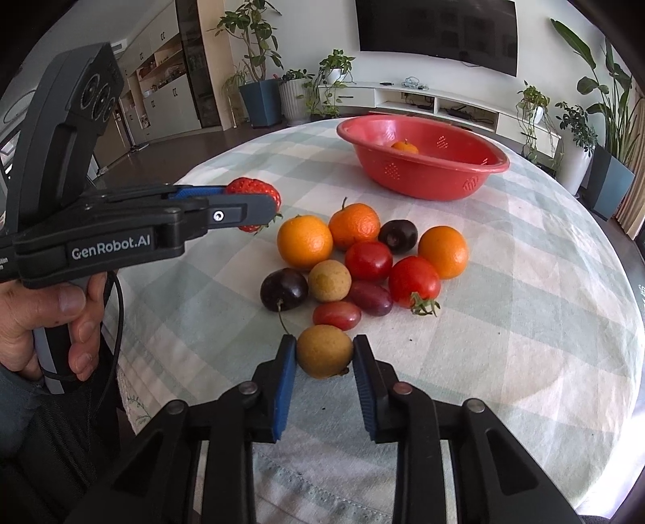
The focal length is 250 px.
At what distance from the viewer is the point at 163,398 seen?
0.375 ft

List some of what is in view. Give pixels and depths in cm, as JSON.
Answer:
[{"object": "longan", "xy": [325, 351], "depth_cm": 10.7}]

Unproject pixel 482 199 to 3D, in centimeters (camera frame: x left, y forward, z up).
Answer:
(-17.9, 22.5, 9.0)

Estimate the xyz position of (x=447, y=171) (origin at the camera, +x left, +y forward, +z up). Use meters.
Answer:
(-0.100, 0.168, 0.087)

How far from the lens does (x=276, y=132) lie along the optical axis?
0.44 metres

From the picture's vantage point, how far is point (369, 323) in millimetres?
145

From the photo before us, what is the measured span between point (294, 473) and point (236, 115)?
10.636 feet

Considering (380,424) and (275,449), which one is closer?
(380,424)

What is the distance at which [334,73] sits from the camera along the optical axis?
1550 mm

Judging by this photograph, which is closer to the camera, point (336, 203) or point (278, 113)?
point (336, 203)

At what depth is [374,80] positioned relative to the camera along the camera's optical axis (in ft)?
5.36

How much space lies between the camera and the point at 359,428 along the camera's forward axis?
104 mm

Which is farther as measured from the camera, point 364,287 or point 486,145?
point 486,145

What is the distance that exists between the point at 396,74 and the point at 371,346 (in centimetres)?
234.7

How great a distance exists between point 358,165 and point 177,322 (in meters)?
0.27

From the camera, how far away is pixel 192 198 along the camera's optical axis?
0.10 meters

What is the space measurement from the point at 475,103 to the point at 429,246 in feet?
6.43

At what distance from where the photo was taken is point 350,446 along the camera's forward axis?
0.10 m
